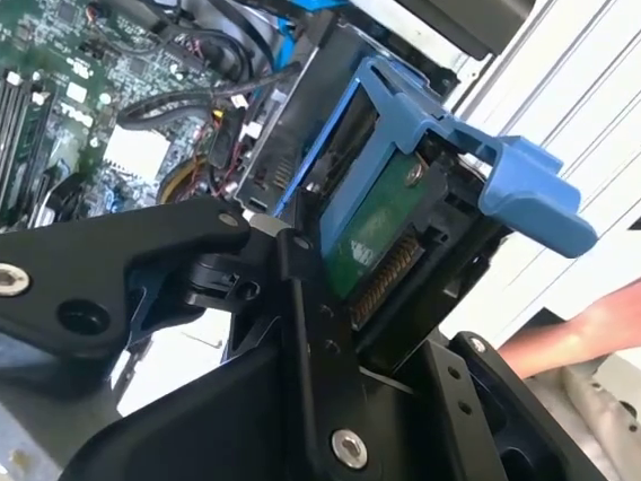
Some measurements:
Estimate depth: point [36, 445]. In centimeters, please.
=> about 6.0 centimeters
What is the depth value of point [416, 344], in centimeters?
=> about 10.4 centimeters
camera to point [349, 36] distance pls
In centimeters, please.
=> about 22.3 centimeters
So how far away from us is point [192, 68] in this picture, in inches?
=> about 14.0 inches
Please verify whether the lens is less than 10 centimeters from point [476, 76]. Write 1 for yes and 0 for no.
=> 0
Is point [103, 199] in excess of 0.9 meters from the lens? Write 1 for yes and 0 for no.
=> 0
